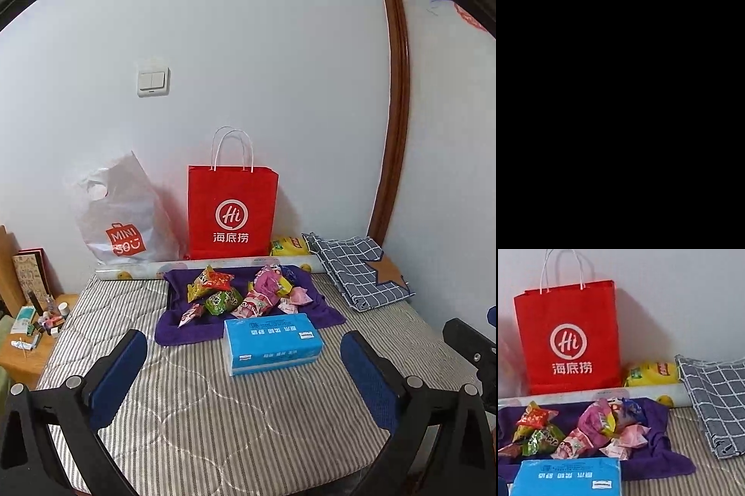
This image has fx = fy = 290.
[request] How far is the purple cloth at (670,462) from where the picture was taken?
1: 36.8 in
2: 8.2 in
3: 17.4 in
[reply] 3
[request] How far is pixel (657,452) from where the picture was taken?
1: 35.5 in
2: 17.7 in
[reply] 2
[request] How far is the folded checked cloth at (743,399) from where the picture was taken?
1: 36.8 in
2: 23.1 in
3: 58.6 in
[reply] 2
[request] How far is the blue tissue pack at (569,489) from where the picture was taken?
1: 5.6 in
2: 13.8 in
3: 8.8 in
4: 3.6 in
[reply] 2
